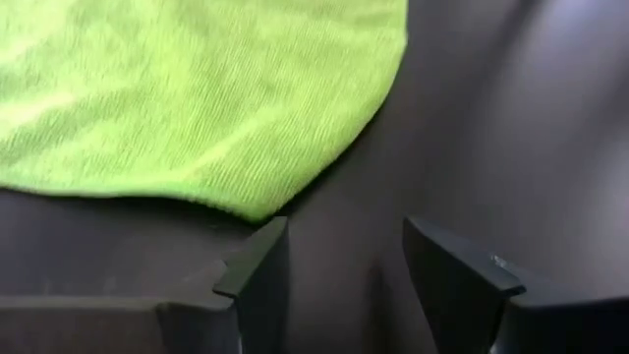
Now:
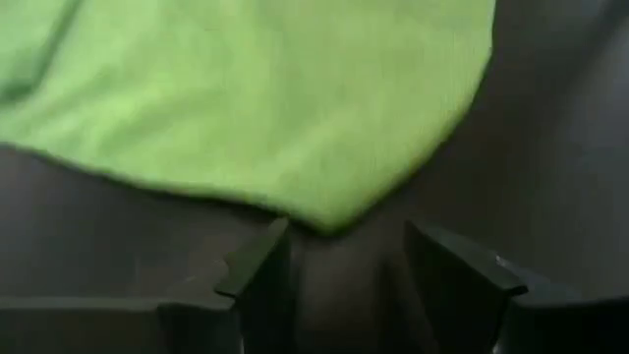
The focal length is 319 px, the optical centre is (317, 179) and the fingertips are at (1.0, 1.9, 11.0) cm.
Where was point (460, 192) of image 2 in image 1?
[389, 181]
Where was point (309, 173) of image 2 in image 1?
[235, 169]
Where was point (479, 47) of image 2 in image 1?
[393, 42]
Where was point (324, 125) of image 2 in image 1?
[248, 121]
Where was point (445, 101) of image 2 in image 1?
[363, 92]
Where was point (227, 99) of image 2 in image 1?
[145, 99]
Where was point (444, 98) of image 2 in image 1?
[362, 89]
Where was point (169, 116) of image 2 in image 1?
[81, 120]
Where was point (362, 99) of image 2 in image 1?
[283, 94]
